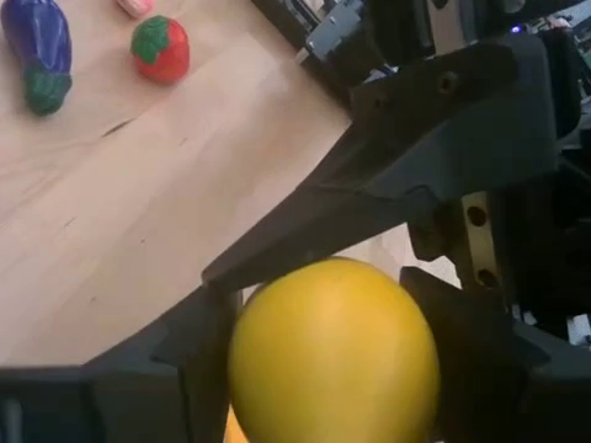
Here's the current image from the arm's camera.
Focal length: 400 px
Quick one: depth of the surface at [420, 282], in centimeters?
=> Its depth is about 9.1 cm.
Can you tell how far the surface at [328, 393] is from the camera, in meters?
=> I'd estimate 0.072 m.
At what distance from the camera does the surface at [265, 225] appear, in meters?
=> Roughly 0.103 m from the viewpoint.
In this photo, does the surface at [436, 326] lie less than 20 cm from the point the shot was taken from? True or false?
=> true
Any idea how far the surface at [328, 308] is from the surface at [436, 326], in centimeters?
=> Straight line: 2.3 cm.
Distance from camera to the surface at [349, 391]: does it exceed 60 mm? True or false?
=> true
